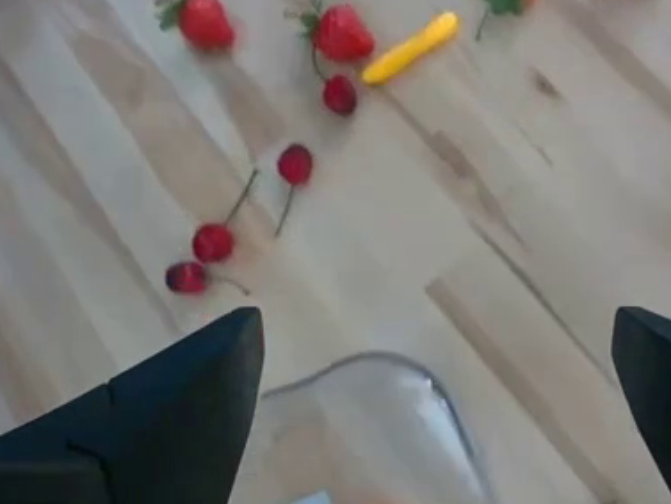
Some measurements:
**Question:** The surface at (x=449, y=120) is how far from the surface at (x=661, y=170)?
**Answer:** 120 millimeters

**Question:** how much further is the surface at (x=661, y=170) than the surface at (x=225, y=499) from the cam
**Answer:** 202 millimeters

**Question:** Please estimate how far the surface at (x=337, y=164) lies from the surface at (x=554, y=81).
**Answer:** 136 millimeters

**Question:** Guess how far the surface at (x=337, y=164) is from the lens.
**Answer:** 352 millimeters

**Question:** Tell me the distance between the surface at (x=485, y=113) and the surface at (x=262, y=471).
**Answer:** 242 millimeters

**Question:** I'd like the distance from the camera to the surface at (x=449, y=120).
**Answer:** 334 millimeters

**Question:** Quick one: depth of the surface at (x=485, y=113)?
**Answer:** 328 millimeters

